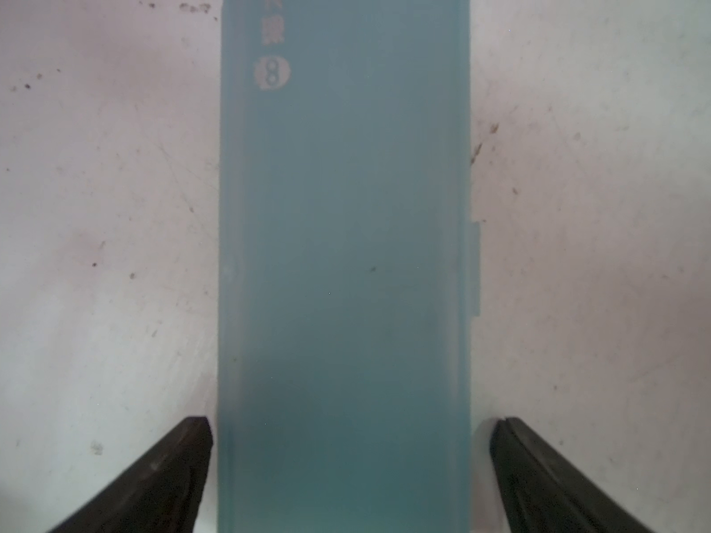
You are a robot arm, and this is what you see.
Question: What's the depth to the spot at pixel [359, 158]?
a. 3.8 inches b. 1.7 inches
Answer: a

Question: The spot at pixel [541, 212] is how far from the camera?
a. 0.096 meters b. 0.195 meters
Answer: a

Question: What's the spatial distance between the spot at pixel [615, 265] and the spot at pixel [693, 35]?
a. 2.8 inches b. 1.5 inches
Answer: a

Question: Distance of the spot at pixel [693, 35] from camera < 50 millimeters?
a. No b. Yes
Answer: a

